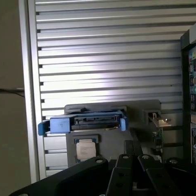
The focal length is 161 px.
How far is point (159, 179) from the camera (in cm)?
8.0
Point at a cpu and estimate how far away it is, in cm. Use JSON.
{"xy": [85, 148], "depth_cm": 34.8}
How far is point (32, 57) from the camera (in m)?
0.36
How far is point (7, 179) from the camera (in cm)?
120.3
